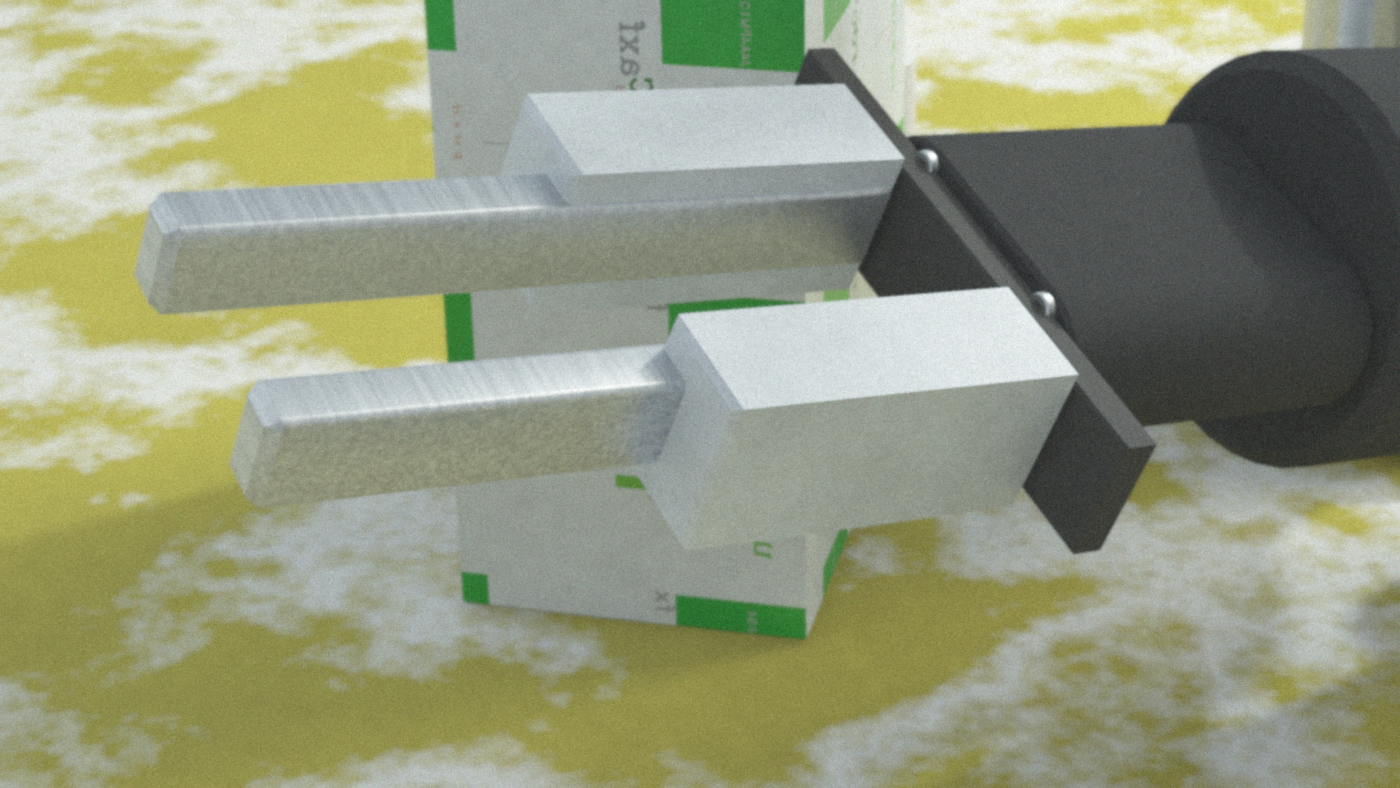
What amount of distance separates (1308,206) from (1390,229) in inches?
0.70

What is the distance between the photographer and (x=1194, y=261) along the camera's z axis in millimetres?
412

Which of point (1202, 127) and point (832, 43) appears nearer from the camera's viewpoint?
point (1202, 127)

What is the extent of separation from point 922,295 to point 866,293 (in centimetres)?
15.5

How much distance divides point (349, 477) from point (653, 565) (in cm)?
17.1

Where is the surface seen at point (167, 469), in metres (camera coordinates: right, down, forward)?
(-0.113, 0.016, 0.575)

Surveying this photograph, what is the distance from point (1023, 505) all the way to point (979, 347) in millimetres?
181

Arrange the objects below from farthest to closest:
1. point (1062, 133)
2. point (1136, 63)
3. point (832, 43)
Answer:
point (1136, 63)
point (832, 43)
point (1062, 133)

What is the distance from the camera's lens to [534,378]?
0.350 meters

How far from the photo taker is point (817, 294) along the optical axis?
1.595ft

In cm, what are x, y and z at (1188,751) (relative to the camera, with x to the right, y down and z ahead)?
(8.5, 6.2, 47.1)

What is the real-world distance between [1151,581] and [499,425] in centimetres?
21.2

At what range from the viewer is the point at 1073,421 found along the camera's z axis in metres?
0.382

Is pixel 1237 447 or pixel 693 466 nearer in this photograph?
pixel 693 466

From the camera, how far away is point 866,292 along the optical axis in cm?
53.7

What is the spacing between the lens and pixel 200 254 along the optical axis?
1.167 feet

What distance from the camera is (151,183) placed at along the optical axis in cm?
72.7

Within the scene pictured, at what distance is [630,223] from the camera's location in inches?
15.34

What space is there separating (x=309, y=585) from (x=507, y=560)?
43mm

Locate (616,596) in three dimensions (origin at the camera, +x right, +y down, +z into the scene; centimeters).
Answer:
(-1.6, 3.8, 51.2)

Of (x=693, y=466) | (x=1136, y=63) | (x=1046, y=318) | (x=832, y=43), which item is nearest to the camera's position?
(x=693, y=466)

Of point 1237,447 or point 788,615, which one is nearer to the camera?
point 1237,447

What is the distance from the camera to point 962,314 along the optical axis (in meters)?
0.382
